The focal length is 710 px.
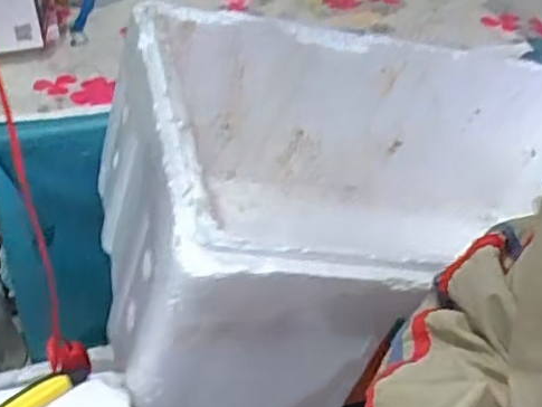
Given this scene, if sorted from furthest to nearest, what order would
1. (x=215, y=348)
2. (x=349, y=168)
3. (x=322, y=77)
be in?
1. (x=349, y=168)
2. (x=322, y=77)
3. (x=215, y=348)

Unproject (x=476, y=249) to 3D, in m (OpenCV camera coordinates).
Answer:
(0.107, 0.024, 0.391)

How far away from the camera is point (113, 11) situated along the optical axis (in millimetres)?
922

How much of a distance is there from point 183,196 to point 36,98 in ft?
1.253

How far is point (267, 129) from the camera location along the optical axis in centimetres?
76.2

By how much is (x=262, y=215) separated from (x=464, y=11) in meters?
0.387

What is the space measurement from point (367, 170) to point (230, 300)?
42.0 centimetres

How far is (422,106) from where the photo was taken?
0.791 metres

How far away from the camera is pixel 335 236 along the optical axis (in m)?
0.852

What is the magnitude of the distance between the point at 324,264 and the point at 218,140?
0.343 metres

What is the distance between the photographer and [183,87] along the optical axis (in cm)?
70.5

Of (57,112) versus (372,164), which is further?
(372,164)

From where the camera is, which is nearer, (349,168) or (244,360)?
(244,360)

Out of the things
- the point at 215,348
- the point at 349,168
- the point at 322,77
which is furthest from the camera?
the point at 349,168

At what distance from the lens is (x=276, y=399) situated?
1.739 ft

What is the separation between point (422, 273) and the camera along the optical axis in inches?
18.56

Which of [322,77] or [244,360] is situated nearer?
[244,360]

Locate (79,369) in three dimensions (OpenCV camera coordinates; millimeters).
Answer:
(-181, 157, 661)

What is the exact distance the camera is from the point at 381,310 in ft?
1.563

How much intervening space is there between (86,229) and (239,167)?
18.9 cm

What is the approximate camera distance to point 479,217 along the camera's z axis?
888mm

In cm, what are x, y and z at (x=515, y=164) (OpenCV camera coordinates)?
(28.1, -4.5, 86.2)

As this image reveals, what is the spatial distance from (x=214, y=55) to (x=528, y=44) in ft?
1.269
